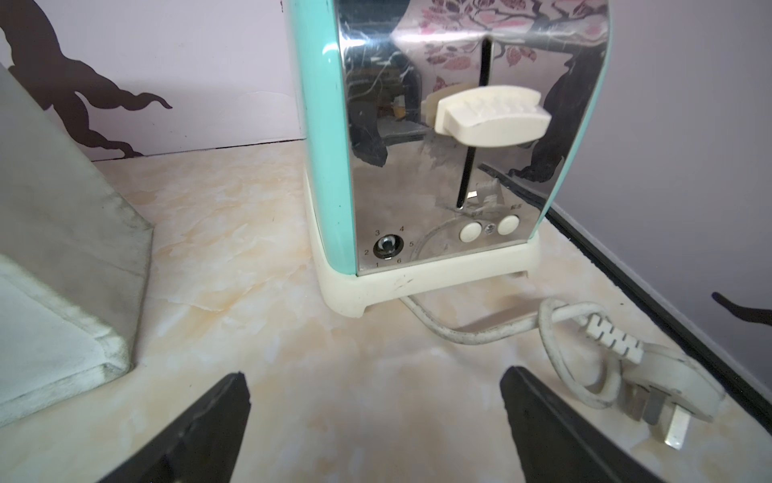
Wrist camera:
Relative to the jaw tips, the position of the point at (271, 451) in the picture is lower.
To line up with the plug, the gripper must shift right.
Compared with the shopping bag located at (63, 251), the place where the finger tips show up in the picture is lower.
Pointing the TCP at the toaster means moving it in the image up.
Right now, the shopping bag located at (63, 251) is 8.2 inches from the gripper tips.
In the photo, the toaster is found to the right of the gripper.
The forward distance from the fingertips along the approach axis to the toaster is 3.5 inches.
